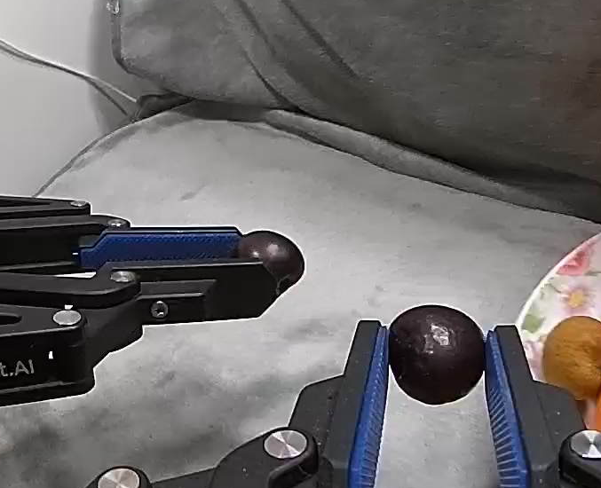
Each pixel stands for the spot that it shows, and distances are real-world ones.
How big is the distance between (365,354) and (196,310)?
61 millimetres

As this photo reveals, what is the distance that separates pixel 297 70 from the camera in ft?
1.19

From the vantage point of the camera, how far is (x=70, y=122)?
483mm

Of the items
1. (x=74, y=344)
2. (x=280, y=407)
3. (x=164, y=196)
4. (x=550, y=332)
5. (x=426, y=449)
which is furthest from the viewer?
(x=164, y=196)

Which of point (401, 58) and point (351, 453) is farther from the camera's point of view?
point (401, 58)

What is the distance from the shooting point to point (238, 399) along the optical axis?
24.5cm

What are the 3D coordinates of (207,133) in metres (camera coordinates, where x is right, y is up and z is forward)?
(-0.079, 0.089, 0.445)

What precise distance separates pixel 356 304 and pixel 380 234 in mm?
50

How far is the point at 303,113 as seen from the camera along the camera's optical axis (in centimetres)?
40.0

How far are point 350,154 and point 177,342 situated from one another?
171 mm

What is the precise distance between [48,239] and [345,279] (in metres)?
0.15

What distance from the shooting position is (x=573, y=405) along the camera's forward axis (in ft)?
0.28

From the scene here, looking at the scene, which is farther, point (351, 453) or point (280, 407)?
point (280, 407)

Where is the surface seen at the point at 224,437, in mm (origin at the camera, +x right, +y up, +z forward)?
(-37, -85, 231)

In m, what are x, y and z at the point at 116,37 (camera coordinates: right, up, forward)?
(-0.167, 0.171, 0.432)

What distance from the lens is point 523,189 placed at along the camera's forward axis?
28.8 cm

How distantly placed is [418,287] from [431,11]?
0.439 feet

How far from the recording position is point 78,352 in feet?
0.39

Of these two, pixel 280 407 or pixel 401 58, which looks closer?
pixel 280 407

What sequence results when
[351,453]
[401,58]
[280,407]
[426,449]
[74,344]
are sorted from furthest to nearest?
[401,58] > [280,407] > [426,449] > [74,344] > [351,453]

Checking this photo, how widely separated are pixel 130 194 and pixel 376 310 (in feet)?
0.79

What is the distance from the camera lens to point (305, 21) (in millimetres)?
316

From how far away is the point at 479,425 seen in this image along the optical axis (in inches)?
7.76
